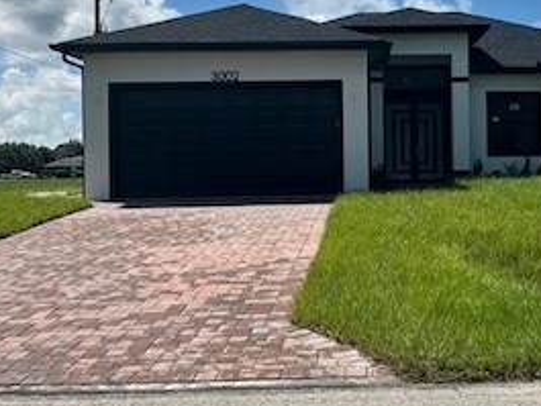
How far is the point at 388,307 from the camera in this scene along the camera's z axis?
7001mm

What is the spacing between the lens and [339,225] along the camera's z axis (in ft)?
39.1

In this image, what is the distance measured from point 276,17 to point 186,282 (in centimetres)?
1086

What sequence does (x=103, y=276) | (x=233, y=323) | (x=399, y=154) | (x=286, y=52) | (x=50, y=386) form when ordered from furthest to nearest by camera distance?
(x=399, y=154)
(x=286, y=52)
(x=103, y=276)
(x=233, y=323)
(x=50, y=386)

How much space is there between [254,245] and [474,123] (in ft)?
39.5

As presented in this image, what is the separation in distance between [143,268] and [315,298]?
3104 millimetres

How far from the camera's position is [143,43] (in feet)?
56.3

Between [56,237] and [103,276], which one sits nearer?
[103,276]

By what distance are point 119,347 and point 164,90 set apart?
37.6 ft

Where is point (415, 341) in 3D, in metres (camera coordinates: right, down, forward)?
(1.08, 1.03, 5.95)

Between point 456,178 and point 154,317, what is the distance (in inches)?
529

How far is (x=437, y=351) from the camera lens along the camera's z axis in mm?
5717

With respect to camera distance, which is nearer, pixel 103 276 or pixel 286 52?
pixel 103 276

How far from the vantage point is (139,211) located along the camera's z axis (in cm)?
1556

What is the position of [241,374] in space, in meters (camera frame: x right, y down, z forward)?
(-0.18, 1.19, 5.80)

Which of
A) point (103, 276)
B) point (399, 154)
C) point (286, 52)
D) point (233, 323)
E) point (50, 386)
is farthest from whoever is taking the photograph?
point (399, 154)

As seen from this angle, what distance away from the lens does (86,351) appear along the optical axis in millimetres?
6616

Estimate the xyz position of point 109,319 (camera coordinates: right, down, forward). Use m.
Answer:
(-1.41, 1.03, 7.66)

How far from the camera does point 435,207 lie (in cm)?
1272

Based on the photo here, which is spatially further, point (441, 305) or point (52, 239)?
point (52, 239)

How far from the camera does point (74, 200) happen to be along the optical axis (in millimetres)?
17183

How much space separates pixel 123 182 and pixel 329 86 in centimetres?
482

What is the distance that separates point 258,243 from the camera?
1130 cm
